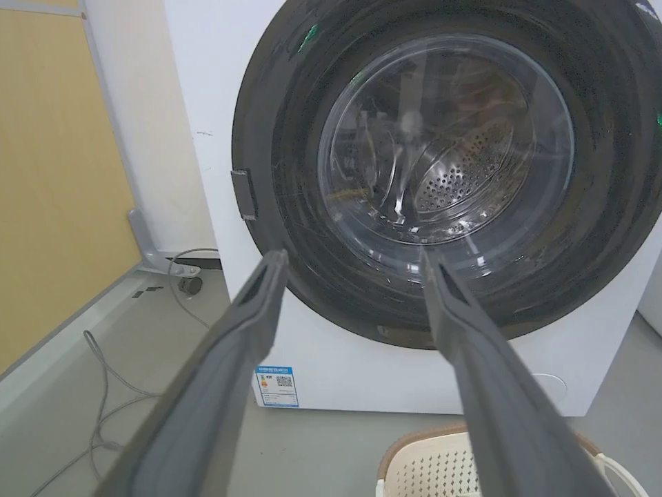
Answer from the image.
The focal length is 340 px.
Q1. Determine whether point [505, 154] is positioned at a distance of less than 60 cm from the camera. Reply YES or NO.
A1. YES

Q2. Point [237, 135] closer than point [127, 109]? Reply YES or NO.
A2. YES

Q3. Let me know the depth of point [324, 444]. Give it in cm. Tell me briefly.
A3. The estimated depth of point [324, 444] from the camera is 60.6 cm.

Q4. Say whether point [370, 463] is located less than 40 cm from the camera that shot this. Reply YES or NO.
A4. NO

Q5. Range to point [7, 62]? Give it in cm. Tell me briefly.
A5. Looking through the camera, point [7, 62] is about 67.5 cm away.

